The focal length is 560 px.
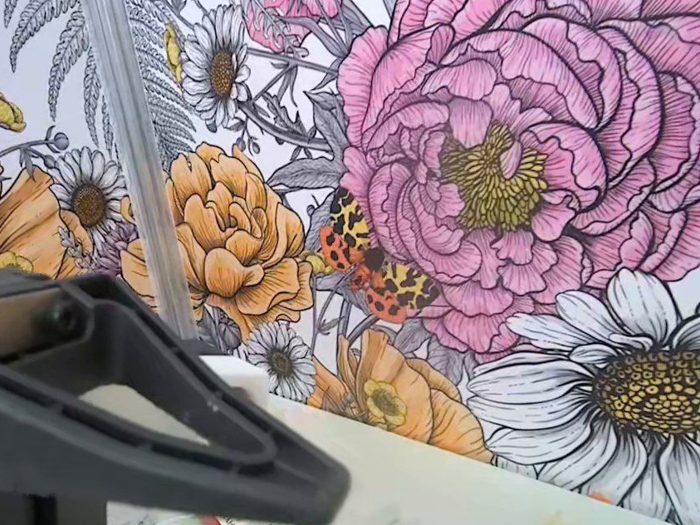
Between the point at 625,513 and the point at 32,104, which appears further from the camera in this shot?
the point at 32,104

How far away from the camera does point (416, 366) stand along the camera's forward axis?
2.172 ft

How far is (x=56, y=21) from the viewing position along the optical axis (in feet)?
2.267

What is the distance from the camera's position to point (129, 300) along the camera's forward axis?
0.119m

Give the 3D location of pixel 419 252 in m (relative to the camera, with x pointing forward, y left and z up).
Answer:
(0.618, -0.067, 0.006)

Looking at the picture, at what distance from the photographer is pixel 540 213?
542 millimetres

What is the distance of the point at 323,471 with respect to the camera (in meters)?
0.089

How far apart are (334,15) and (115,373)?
0.542 meters

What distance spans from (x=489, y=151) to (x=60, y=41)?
21.24 inches

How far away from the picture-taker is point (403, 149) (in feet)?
1.948

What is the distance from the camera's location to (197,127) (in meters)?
0.739

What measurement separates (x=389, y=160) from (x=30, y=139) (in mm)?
442

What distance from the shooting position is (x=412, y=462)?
2.138 feet

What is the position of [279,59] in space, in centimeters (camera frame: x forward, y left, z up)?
(64.4, 8.5, 20.4)

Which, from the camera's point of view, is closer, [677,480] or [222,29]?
[677,480]

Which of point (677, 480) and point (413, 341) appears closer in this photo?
point (677, 480)

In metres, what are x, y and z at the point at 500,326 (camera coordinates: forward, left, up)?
(0.593, -0.144, -0.064)

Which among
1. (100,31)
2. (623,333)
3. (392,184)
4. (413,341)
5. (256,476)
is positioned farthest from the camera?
(100,31)

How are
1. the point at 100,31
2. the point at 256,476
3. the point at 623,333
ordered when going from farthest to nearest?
1. the point at 100,31
2. the point at 623,333
3. the point at 256,476

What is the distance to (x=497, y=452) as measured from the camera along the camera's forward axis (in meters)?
0.639

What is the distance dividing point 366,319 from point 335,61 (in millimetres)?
265

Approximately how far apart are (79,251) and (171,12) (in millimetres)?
306

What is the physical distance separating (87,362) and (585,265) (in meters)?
0.495
